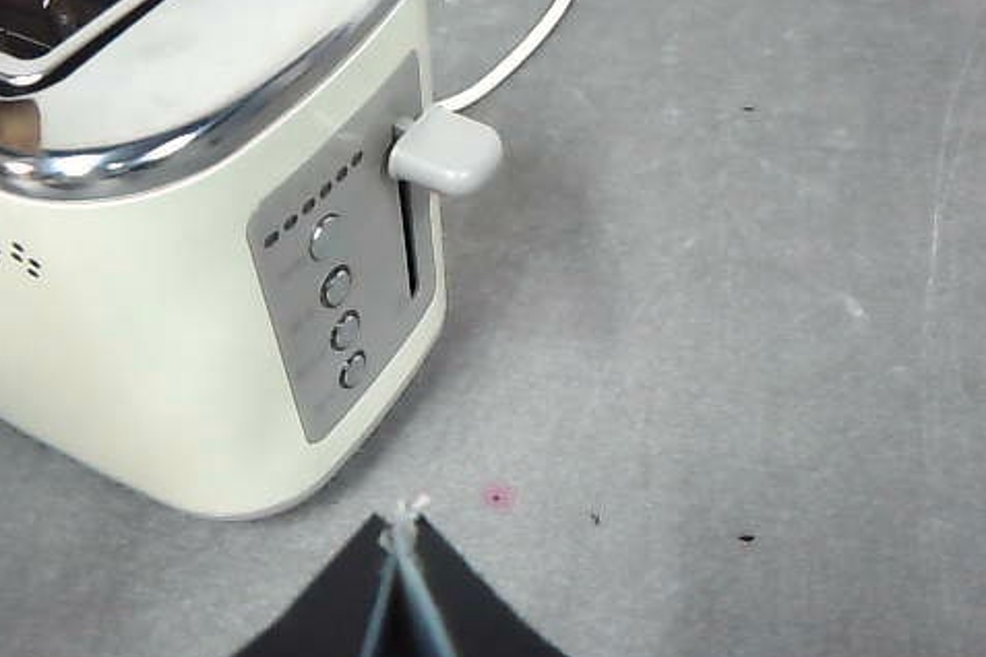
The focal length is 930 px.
If you scanned the image starting at its right edge, which would you reach last, the toaster or the button at pixel 335,288?
(A) the button
(B) the toaster
Answer:
(B) the toaster
Shifting the gripper to the camera's left: is that moving closer to the toaster?
(A) no
(B) yes
Answer:
(B) yes
If this photo were printed and then turned round through a half circle, which side would the button at pixel 335,288 be on, left or right?
(A) left
(B) right
Answer:
(B) right
